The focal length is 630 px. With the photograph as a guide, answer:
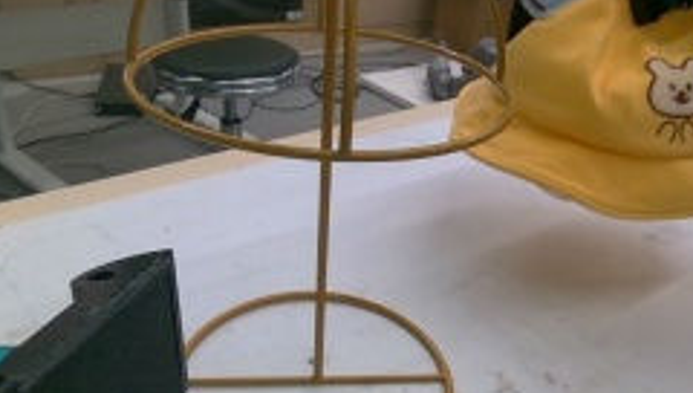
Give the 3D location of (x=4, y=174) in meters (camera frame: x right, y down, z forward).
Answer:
(-0.948, -0.056, 1.834)

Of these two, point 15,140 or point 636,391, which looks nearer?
point 636,391

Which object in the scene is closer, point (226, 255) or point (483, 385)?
point (483, 385)

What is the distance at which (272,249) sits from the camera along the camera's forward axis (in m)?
0.477

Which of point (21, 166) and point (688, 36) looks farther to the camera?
point (21, 166)

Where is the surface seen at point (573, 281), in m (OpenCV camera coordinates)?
(0.173, 0.065, 0.463)

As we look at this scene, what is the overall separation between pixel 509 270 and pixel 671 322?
4.77 inches

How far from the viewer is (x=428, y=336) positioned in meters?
0.399

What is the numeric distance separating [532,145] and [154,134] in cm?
191.6

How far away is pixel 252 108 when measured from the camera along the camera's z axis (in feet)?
7.951

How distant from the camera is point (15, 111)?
225.2 centimetres

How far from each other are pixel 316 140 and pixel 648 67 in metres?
0.363

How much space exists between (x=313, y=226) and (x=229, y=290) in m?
0.101

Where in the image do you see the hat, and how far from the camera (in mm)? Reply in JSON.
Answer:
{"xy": [616, 105], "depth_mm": 379}

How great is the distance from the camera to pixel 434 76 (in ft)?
9.224

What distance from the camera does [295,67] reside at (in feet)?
4.528

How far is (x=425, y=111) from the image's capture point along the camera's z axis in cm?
75.7

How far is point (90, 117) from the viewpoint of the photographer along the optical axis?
2249mm
